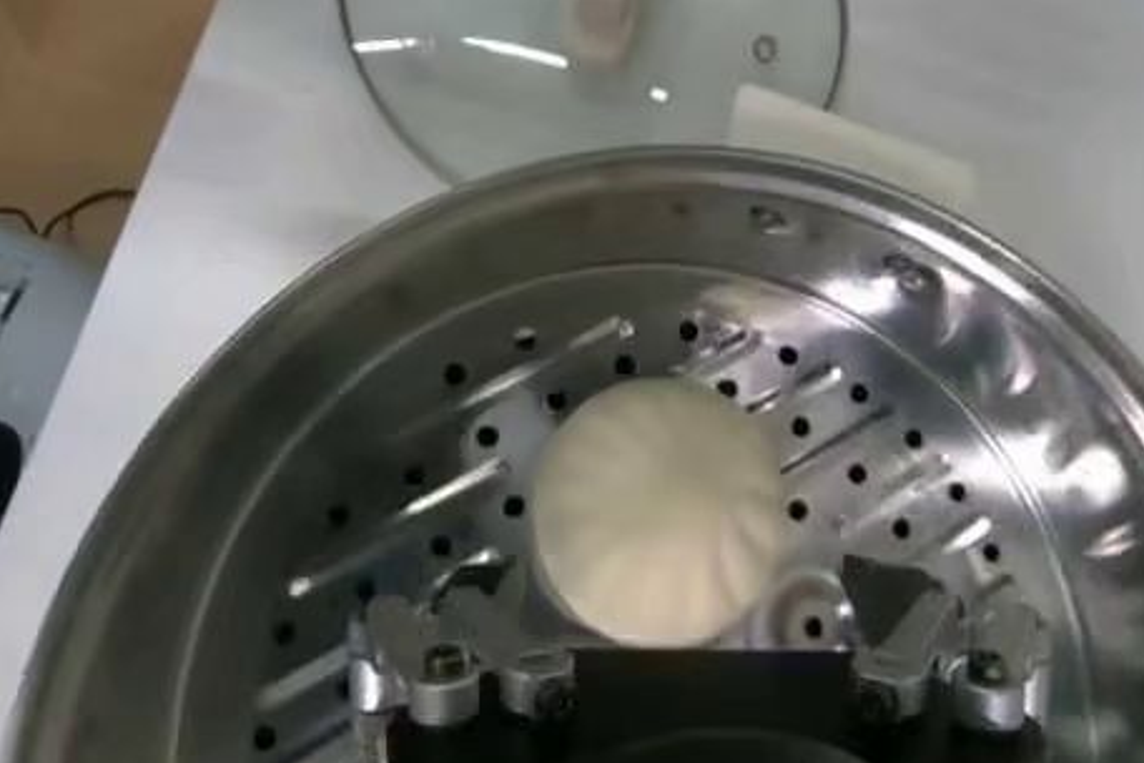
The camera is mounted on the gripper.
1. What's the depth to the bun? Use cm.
About 21.6 cm.
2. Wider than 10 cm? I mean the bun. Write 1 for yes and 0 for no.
0
